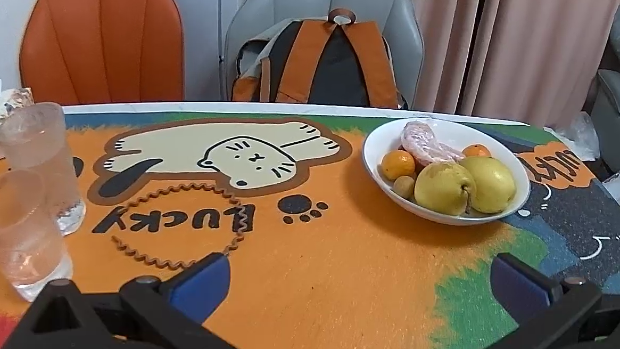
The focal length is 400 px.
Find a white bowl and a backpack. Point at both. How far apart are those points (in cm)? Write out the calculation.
White bowl: pixel (385, 139), depth ≈ 51.0 cm
Backpack: pixel (317, 60), depth ≈ 84.6 cm
Difference across the image ≈ 23.1 cm
Depth difference = 84.6 - 51.0 = 33.6 cm
Distance = √(difference across the image² + depth difference²) = √(23.1² + 33.6²) = 40.8 cm
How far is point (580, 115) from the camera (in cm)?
204.4
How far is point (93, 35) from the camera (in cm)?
87.7
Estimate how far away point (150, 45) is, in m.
0.948
